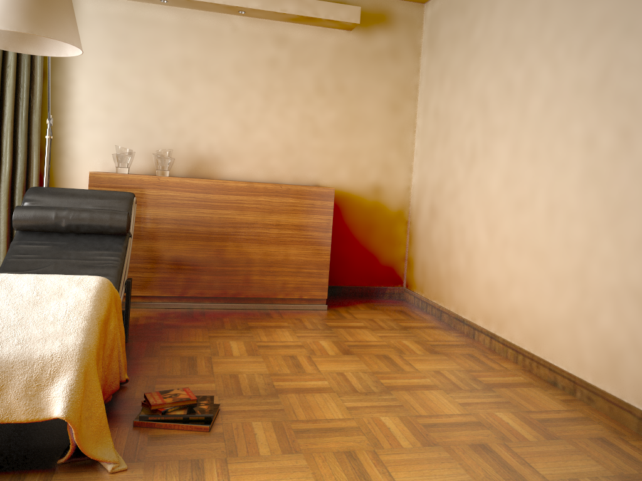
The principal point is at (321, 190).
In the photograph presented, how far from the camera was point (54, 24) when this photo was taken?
2.13 meters

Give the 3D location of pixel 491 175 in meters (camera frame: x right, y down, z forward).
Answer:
(1.07, -0.10, 3.47)

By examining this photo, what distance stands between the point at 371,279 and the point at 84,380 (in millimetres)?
3122

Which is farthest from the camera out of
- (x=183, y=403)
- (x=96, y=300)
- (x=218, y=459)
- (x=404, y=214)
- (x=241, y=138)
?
(x=404, y=214)

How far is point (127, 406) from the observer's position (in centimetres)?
219

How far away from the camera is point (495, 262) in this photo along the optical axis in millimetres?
3361

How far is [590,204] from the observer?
2612 mm

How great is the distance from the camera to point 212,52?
421 centimetres

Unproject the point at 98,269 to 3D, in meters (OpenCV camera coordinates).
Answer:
(-1.12, 0.40, 2.78)

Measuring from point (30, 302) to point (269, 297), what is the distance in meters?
2.19

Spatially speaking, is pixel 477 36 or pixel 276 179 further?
pixel 276 179

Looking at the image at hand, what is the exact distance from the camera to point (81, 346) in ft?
5.68

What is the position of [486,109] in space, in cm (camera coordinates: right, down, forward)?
(107, -52, 358)

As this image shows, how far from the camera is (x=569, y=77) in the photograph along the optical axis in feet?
9.24

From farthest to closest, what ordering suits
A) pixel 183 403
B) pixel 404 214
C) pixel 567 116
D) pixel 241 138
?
pixel 404 214
pixel 241 138
pixel 567 116
pixel 183 403

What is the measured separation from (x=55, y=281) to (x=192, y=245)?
178 centimetres

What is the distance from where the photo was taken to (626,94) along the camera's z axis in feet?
8.02

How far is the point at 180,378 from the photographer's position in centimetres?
252

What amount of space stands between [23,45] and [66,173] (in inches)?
68.3

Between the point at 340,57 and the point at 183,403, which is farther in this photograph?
the point at 340,57

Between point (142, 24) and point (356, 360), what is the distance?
2.85 metres

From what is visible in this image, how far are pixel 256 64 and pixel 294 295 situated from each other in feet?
5.88
